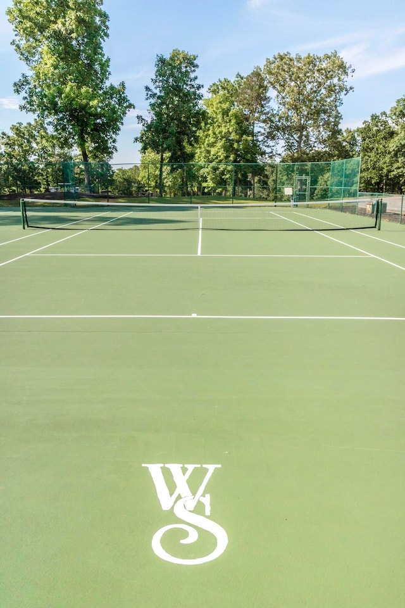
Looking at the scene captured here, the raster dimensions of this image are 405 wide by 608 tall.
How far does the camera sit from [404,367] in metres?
5.58

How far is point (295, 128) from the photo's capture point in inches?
2184

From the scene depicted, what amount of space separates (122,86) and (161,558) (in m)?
49.0

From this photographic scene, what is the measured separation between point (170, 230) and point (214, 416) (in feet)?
57.6

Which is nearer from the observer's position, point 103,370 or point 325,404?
point 325,404

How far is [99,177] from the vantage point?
3972 cm

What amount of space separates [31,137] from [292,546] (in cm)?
7075

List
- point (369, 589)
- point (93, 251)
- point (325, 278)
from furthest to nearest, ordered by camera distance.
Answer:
point (93, 251)
point (325, 278)
point (369, 589)

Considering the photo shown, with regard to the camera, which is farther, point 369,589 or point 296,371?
point 296,371

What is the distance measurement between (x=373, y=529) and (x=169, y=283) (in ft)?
24.9

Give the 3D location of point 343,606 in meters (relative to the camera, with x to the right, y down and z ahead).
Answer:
(0.71, 1.53, 2.40)

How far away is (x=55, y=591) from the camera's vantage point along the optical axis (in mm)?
2479

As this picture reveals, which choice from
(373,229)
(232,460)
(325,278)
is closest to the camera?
(232,460)

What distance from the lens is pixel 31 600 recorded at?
7.99 feet

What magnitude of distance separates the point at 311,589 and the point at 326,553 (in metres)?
0.29

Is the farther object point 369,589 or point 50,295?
point 50,295

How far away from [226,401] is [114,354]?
187 cm

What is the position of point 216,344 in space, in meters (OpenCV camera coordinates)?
(0.19, 0.55, 6.37)

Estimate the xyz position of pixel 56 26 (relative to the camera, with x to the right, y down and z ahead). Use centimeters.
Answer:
(-1283, -2434, 4188)

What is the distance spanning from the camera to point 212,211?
3494 cm

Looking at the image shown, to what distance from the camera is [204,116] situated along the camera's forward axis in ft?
163

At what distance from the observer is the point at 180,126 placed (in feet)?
161

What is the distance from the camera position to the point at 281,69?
176 feet
